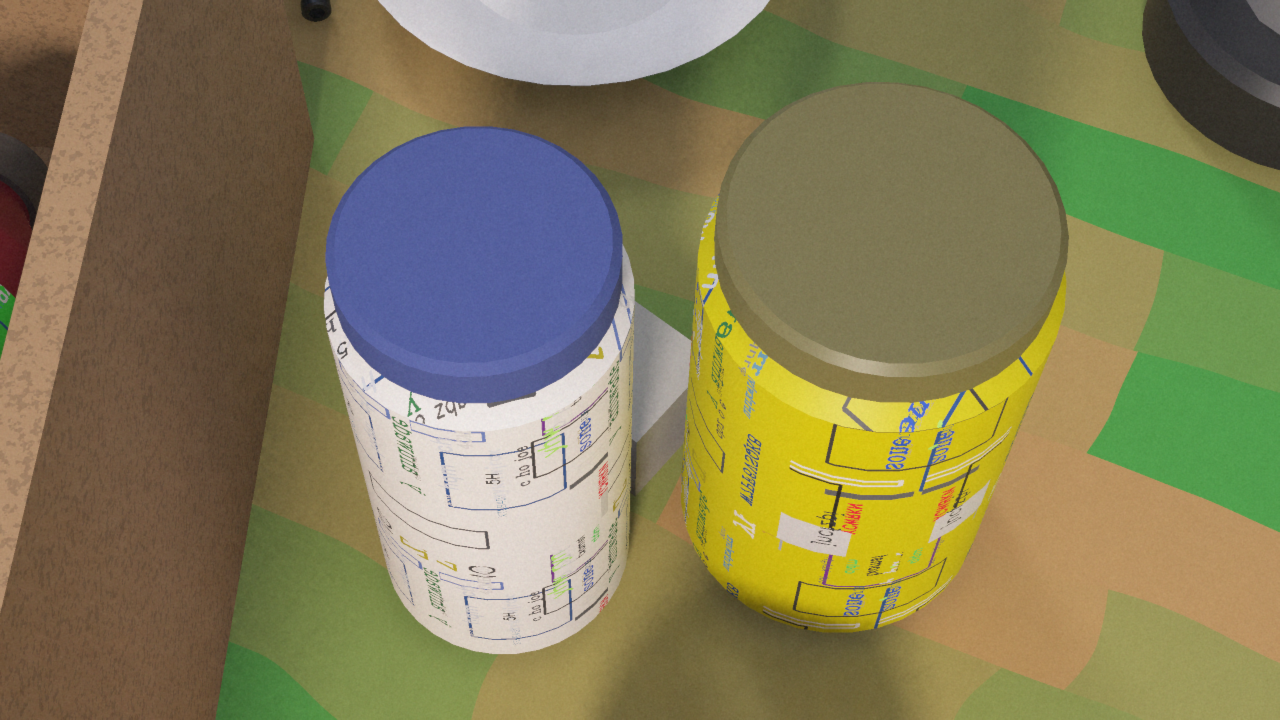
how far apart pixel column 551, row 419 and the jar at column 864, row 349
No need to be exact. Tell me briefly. Around 6 centimeters, point to point.
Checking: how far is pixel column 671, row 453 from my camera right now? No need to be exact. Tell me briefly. Somewhere near 53 centimeters.
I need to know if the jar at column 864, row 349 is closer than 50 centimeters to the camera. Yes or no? Yes
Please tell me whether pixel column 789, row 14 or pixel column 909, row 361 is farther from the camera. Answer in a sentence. Pixel column 789, row 14 is the farther one.
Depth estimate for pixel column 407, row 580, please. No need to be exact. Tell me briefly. 48 centimeters.
